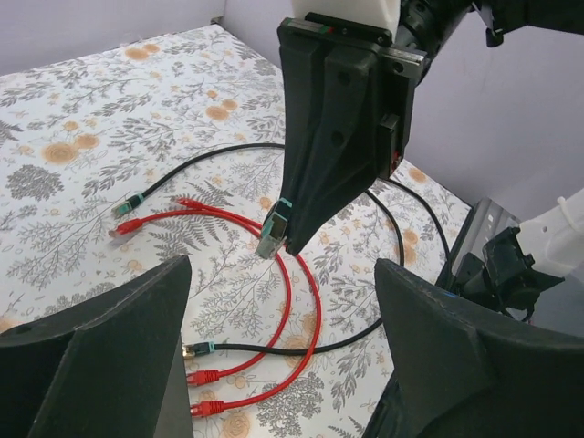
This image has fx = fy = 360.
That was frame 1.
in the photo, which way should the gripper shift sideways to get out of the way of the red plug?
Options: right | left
right
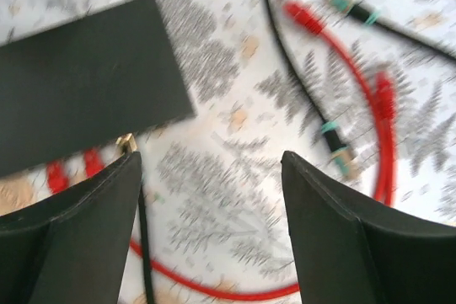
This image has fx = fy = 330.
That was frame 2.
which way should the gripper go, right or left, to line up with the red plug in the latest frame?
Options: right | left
right
